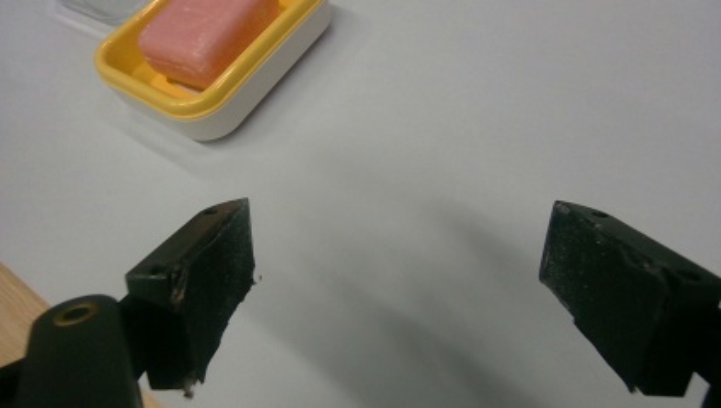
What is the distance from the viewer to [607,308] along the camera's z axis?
0.243 feet

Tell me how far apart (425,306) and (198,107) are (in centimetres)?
14.8

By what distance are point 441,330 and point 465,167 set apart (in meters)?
0.085

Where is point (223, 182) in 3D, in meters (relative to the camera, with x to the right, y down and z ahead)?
(-0.076, -0.012, 0.206)

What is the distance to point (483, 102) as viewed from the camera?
214 mm

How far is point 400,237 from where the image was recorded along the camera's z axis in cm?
18.1

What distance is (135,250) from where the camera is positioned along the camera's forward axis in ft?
0.628

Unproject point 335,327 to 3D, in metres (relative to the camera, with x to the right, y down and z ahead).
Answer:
(-0.011, 0.055, 0.165)

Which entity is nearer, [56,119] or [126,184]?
[126,184]

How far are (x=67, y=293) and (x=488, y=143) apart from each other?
0.231 m

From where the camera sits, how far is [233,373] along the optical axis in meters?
0.160

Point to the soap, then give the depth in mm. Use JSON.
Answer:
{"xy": [208, 39], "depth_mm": 199}

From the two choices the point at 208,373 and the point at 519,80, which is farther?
the point at 519,80

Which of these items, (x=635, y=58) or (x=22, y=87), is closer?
(x=635, y=58)

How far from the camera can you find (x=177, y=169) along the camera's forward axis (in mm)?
213

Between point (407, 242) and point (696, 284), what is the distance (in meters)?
0.124

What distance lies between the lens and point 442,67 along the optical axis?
229 millimetres

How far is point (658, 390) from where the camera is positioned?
0.217ft
